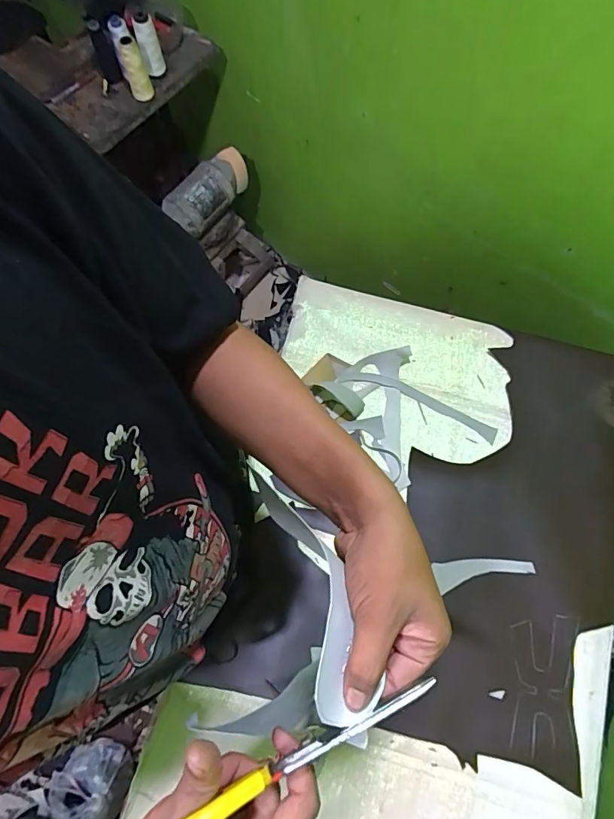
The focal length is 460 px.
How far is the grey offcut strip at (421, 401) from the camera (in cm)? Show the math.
Opposite edges: (346, 373), (496, 435)
Physical span ≈ 28.2 cm
Apparent span = √((496 - 346)² + (435 - 373)²) = 162 px
Distance from the camera = focal length · physical span / apparent span = 460 · 28.2 / 162 = 80.1 cm
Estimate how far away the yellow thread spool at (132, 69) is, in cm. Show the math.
Opposite edges: (122, 36), (146, 102)
Physical span ≈ 15.0 cm
Apparent span = √((146 - 122)² + (102 - 36)²) = 70 px
Distance from the camera = focal length · physical span / apparent span = 460 · 15.0 / 70 = 98.6 cm
